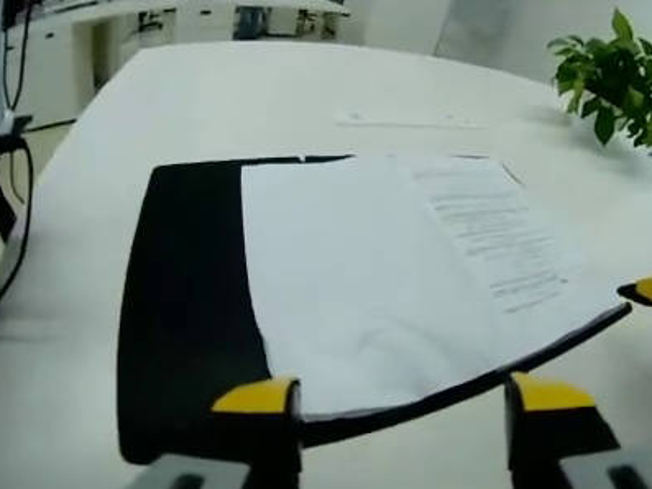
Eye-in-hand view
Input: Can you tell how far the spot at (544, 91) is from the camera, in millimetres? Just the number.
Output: 1060
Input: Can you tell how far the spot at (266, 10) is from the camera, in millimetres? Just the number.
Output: 4005
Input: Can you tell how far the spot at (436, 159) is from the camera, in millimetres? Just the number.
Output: 437
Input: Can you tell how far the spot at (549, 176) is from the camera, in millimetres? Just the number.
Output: 486
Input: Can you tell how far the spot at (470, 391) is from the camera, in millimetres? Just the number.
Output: 217
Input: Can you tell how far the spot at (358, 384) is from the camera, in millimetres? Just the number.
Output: 216
